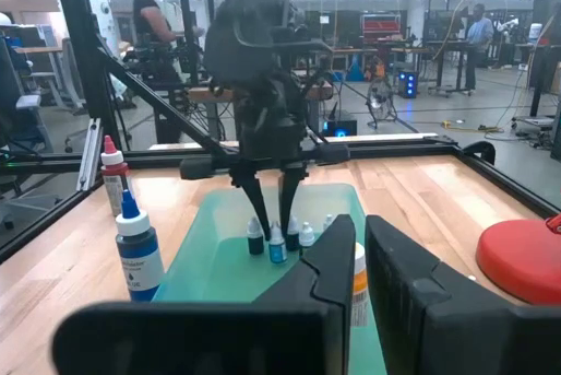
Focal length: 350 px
Looking at this image, which object is closer to the gripper's fingertips: the red-capped bottle near (x=114, y=170) or the tall blue bottle near (x=135, y=239)?
[A] the tall blue bottle [B] the red-capped bottle

[A]

which way does the red-capped bottle near (x=114, y=170) move in the image to get to the red lamp, up or down?
[A] up [B] down

[B]

is the robot's hand on the left or right of the red lamp in this shot?
[A] right [B] left

[B]

